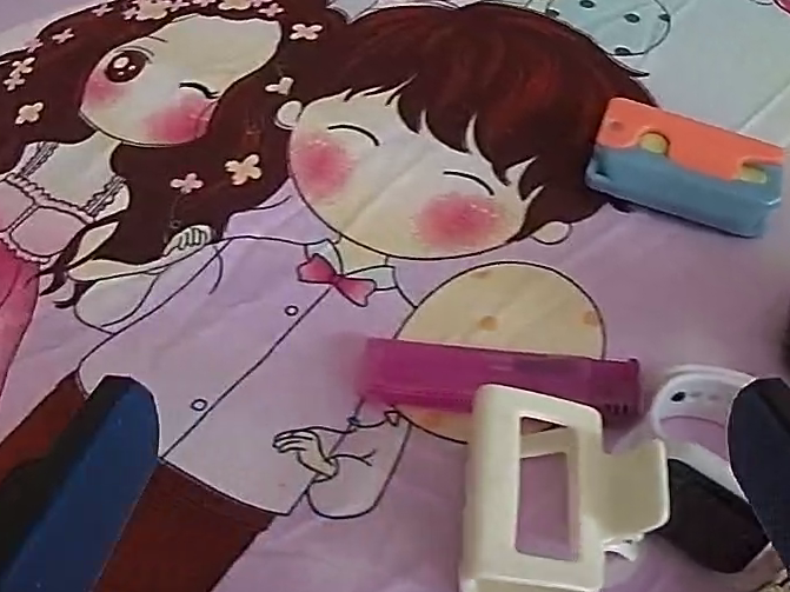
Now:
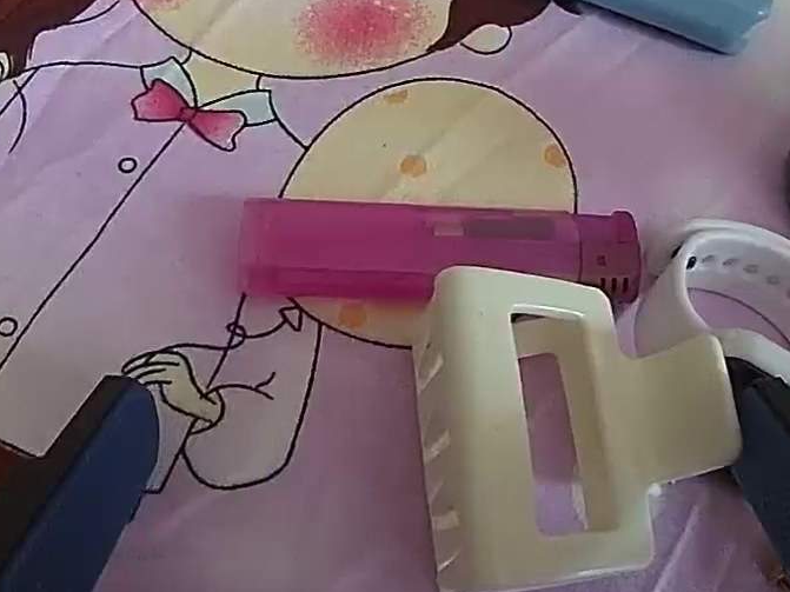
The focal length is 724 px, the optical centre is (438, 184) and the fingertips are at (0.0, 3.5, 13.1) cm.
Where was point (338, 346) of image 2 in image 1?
[421, 438]
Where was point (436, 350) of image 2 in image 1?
[471, 439]
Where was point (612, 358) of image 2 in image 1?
[593, 453]
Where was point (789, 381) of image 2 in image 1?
[718, 477]
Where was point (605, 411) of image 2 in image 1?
[582, 489]
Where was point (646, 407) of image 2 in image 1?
[608, 487]
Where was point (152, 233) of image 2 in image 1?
[305, 356]
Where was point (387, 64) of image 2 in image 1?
[477, 250]
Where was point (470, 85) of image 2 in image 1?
[535, 267]
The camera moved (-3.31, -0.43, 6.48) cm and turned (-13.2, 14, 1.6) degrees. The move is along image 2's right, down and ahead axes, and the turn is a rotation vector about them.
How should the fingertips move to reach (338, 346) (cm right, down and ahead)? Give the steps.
Match in image 1: (421, 438)
Lens distortion: small
With the camera's turn undone = (421, 438) rotated by (13.2, -14, -1.6) degrees = (249, 269)
Disparity in x = 249 - 338 = -89 px
Pixels from centre = 249 - 438 = -189 px
Depth = (focal length × move right - pixels from centre × move ahead) / disparity = (724 × (-3.31) - (-189) × 6.48) / (-89) = (-2396.44 - (-1224.72)) / (-89) = -1171.72 / (-89) = 13.2 cm
Right of the camera = (x - centre x) × depth / focal length = (338 - 438) × 13.2 / 724 = -1.8 cm
Down from the camera = (y - centre y) × depth / focal length = (346 - 184) × 13.2 / 724 = 3.0 cm
Offset = (right, down, depth) - fingertips = (-1.8, 3.0, 13.2) - (0.0, 3.5, 13.1) = (-1.8, -0.5, 0.1) cm
Between the fingers? yes
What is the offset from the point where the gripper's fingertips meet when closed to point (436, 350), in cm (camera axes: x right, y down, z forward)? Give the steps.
Match in image 1: (471, 439)
Lens distortion: small
With the camera's turn undone = (471, 439) rotated by (13.2, -14, -1.6) degrees = (299, 266)
Disparity in x = 299 - 436 = -137 px
Pixels from centre = 299 - 438 = -139 px
Depth = (focal length × move right - pixels from centre × move ahead) / disparity = (724 × (-3.31) - (-139) × 6.48) / (-137) = (-2396.44 - (-900.72)) / (-137) = -1495.72 / (-137) = 10.9 cm
Right of the camera = (x - centre x) × depth / focal length = (436 - 438) × 10.9 / 724 = 0.0 cm
Down from the camera = (y - centre y) × depth / focal length = (350 - 184) × 10.9 / 724 = 2.5 cm
Offset = (right, down, depth) - fingertips = (0.0, 2.5, 10.9) - (0.0, 3.5, 13.1) = (0.0, -1.0, -2.2) cm
Between the fingers? maybe
